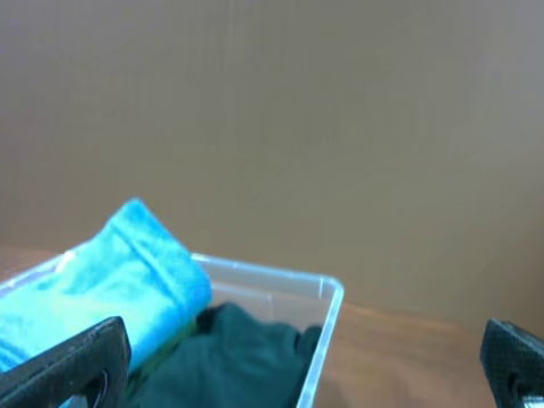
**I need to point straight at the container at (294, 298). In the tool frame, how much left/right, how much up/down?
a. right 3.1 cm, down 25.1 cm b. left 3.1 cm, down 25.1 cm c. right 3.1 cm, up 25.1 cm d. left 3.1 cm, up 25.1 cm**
b.

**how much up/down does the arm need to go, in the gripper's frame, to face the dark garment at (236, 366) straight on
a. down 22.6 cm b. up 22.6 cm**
a.

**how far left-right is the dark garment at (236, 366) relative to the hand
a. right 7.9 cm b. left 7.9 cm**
b.

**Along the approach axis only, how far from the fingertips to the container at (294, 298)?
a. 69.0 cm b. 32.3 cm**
b.

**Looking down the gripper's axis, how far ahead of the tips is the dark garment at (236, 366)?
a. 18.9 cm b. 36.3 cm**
a.

